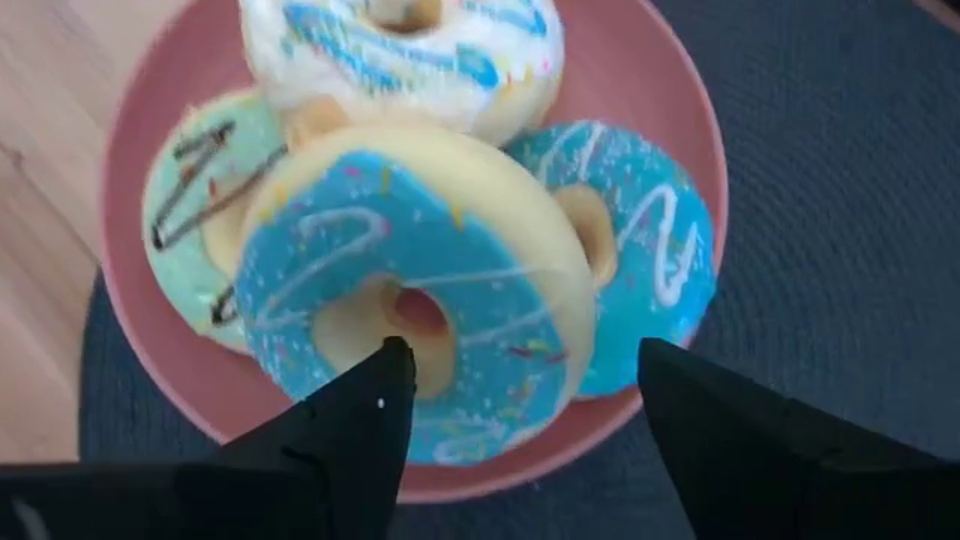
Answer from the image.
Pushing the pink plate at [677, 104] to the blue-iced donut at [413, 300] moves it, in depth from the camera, closer
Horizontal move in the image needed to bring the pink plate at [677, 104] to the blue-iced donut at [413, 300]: left.
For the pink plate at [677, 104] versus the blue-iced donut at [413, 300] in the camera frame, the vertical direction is up.
